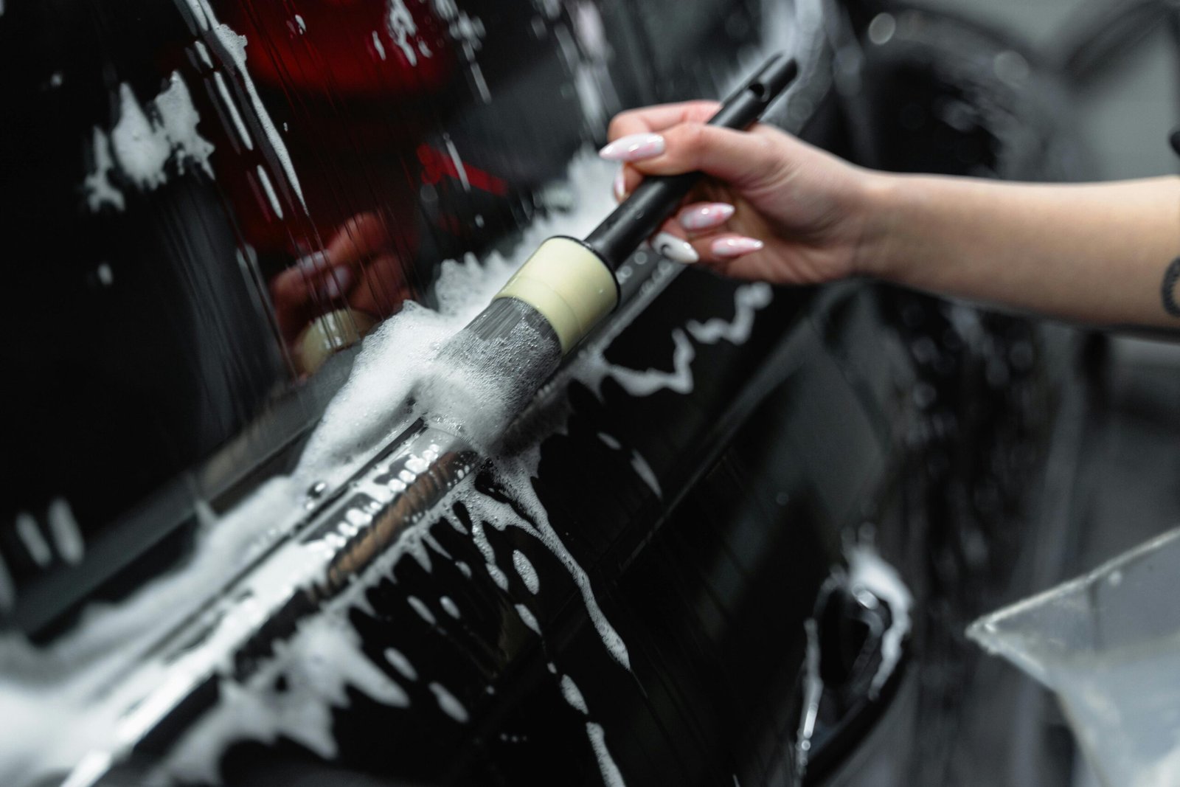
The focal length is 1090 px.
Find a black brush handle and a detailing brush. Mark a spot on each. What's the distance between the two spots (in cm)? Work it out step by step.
Black brush handle: pixel (678, 186), depth ≈ 51.8 cm
Detailing brush: pixel (571, 288), depth ≈ 44.0 cm
Offset across the image ≈ 7.4 cm
Depth offset = 51.8 − 44.0 = 7.8 cm
Distance = √(offset across the image² + depth offset²) = √(7.4² + 7.8²) = 10.8 cm
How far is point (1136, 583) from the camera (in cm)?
54.5
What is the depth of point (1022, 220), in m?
0.603
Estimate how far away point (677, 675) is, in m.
0.444
